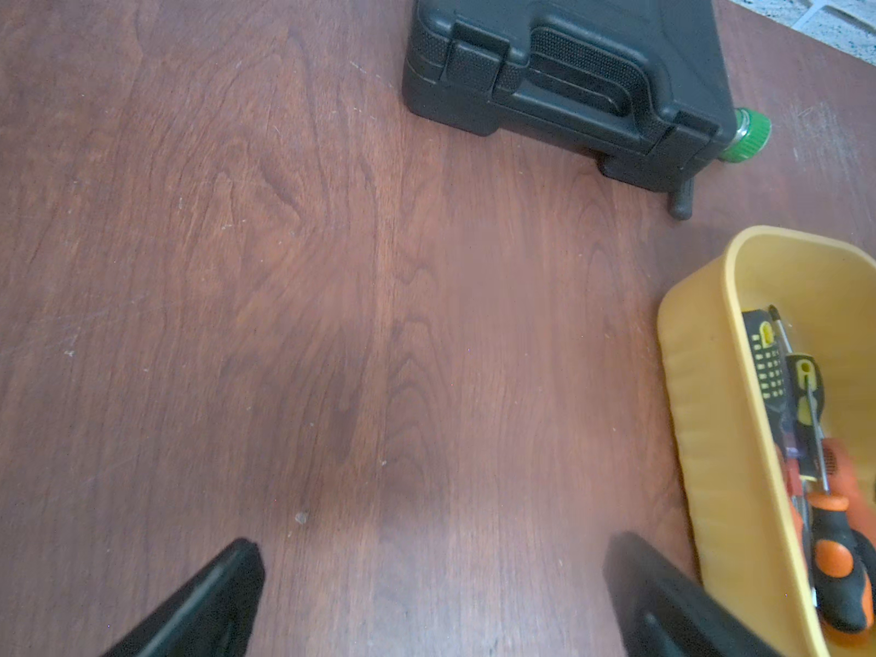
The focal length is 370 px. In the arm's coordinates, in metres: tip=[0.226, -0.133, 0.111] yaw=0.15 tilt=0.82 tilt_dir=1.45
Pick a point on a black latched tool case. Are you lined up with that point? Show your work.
Black latched tool case: at (563, 85)
Going straight down, the gripper lands at: (384, 506)
Offset right in the image ≈ 0.108 m
Offset up in the image ≈ 0.252 m
Image right, in the arm's axes = (cos(yaw), sin(yaw)) = (cos(0.15), sin(0.15)) = (0.989, 0.149)
Image up, in the arm's axes = (-sin(yaw), cos(yaw)) = (-0.149, 0.989)
Move = offset right × image right + offset up × image up = 0.108 × (0.989, 0.149) + 0.252 × (-0.149, 0.989) = (0.069, 0.265) m
Target = tip + move = (0.226, -0.133) + (0.069, 0.265) = (0.295, 0.132) m
Length of the move = √(0.069² + 0.265²) = 0.274 m
Lined up (within 0.02 m)? 0.274 ≥ 0.02, so no
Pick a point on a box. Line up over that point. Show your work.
Box: at (677, 352)
Going straight down, the gripper lands at: (384, 506)
Offset right in the image ≈ 0.185 m
Offset up in the image ≈ 0.083 m
Image right, in the arm's axes = (cos(yaw), sin(yaw)) = (cos(0.15), sin(0.15)) = (0.989, 0.149)
Image up, in the arm's axes = (-sin(yaw), cos(yaw)) = (-0.149, 0.989)
Move = offset right × image right + offset up × image up = 0.185 × (0.989, 0.149) + 0.083 × (-0.149, 0.989) = (0.171, 0.110) m
Target = tip + move = (0.226, -0.133) + (0.171, 0.110) = (0.397, -0.023) m
Length of the move = √(0.171² + 0.110²) = 0.203 m
Lined up already (within 0.02 m)? 0.203 ≥ 0.02, so no
